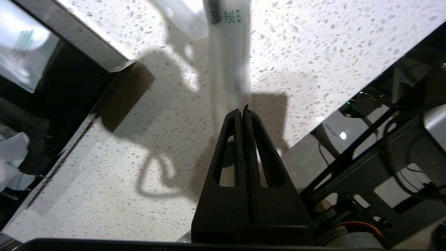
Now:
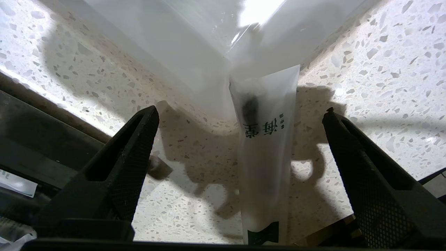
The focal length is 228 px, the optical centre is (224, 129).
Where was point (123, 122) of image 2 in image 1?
[118, 26]
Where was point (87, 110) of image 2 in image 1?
[90, 14]
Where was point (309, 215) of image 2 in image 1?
[272, 133]
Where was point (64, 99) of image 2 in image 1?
[73, 3]
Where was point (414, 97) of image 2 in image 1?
[335, 9]
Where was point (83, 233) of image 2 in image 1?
on the gripper
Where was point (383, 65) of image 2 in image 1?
out of view
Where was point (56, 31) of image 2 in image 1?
out of view
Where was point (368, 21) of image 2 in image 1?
out of view
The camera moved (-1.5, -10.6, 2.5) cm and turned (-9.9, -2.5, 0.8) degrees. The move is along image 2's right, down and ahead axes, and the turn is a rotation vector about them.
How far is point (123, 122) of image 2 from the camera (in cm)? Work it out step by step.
Same point in image 1: (118, 26)
Lens distortion: small
Without the rotation = (118, 26) rotated by (9.9, 2.5, -0.8) degrees = (118, -22)
Shift in y = -22 - 122 = -144 px
Pixels from centre = -22 - 129 = -151 px
Depth = (focal length * move down - pixels from centre * move ahead) / shift = (228 * (-10.6) - (-151) * 2.5) / (-144) = (-2416.8 - (-377.5)) / (-144) = -2039.3 / (-144) = 14.2 cm
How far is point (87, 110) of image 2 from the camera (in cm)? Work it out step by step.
Same point in image 1: (90, 14)
Lens distortion: small
Without the rotation = (90, 14) rotated by (9.9, 2.5, -0.8) degrees = (87, -35)
Shift in y = -35 - 110 = -145 px
Pixels from centre = -35 - 129 = -164 px
Depth = (focal length * move down - pixels from centre * move ahead) / shift = (228 * (-10.6) - (-164) * 2.5) / (-145) = (-2416.8 - (-410)) / (-145) = -2006.8 / (-145) = 13.8 cm
